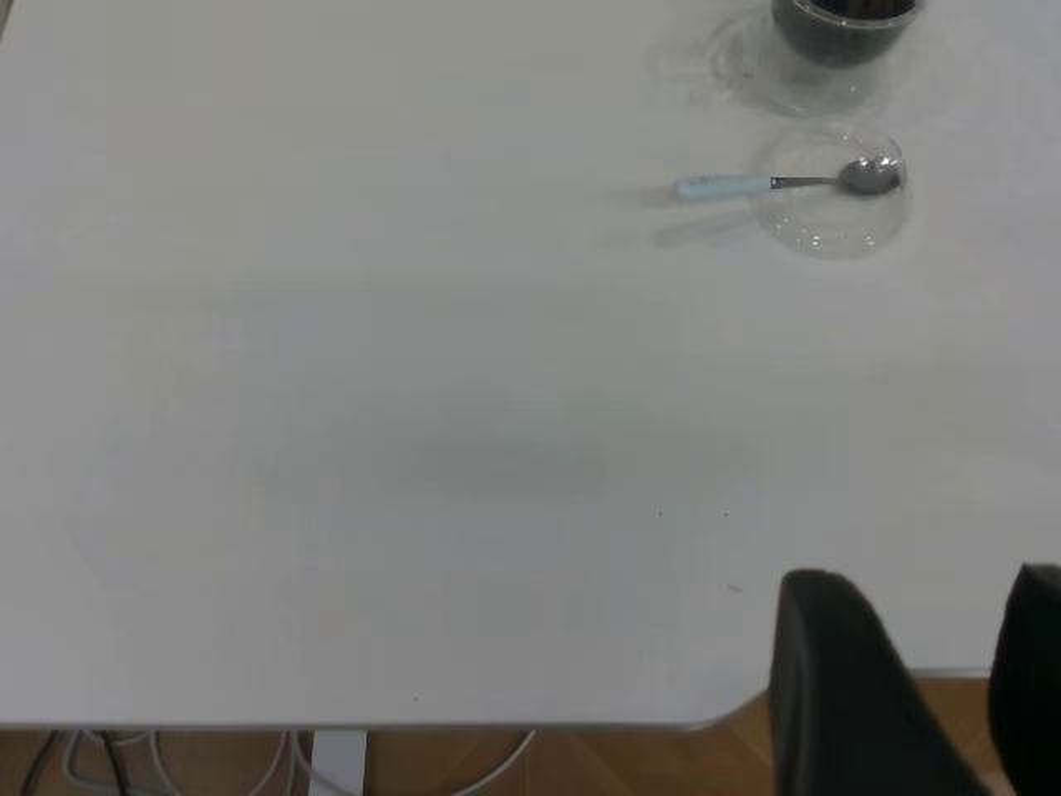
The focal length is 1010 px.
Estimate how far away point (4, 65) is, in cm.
59.1
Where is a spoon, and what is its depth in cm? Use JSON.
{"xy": [867, 174], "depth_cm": 56.7}
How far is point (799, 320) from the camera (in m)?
0.53
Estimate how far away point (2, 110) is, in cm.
57.6
